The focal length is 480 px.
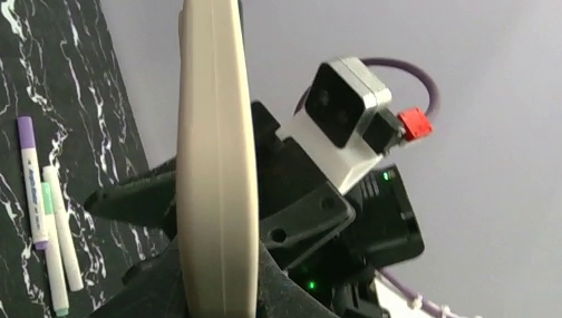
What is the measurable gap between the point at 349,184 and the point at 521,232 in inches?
21.18

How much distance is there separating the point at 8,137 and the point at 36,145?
3.9 centimetres

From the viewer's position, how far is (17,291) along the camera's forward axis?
1.201ft

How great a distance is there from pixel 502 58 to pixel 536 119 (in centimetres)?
9.8

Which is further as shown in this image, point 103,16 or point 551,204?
point 551,204

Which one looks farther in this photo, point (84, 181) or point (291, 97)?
point (291, 97)

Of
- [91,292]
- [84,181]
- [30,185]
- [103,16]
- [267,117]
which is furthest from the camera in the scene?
[103,16]

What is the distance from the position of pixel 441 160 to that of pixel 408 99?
3.89 inches

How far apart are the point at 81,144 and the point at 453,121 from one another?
50.4 cm

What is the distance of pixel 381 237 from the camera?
0.343 m

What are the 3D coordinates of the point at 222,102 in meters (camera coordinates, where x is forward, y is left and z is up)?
(0.085, 0.011, 0.010)

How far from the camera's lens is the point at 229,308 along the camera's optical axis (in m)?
0.082

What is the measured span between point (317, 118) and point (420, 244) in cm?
13.1

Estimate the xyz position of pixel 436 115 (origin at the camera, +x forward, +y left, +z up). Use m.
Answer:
(0.715, -0.218, 0.061)

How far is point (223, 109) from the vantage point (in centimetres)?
8.4

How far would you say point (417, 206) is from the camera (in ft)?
2.412

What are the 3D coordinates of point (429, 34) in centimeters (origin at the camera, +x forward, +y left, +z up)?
(70.0, -20.3, 17.2)

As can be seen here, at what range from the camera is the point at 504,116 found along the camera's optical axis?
0.706 metres

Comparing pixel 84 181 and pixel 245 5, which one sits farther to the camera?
pixel 245 5

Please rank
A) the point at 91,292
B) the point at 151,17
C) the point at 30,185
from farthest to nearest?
the point at 151,17 > the point at 91,292 > the point at 30,185

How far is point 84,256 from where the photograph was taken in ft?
1.565

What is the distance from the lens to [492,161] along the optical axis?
71.9 centimetres

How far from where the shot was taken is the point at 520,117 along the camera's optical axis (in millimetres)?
705
